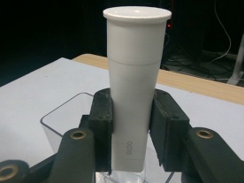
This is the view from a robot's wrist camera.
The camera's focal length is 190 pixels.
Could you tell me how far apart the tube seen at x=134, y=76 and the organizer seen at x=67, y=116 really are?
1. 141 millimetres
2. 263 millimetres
1
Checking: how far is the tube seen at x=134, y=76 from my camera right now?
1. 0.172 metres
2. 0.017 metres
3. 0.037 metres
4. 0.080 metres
4
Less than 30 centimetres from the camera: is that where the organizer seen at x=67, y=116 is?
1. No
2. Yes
2
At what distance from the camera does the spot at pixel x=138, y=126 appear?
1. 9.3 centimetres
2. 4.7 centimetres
1
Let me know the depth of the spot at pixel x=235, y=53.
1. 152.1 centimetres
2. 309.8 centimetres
1
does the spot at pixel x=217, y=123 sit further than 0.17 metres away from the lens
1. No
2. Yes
2
